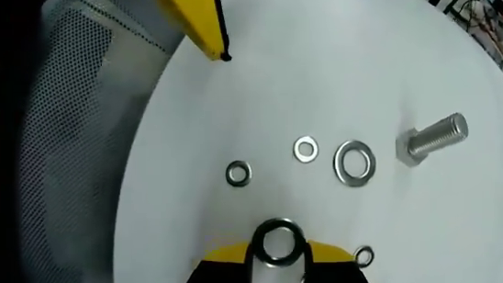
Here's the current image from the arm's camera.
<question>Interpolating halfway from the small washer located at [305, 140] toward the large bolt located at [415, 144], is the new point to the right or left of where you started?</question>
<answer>right</answer>
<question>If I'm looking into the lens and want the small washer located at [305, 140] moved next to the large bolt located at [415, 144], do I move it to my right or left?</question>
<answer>left</answer>
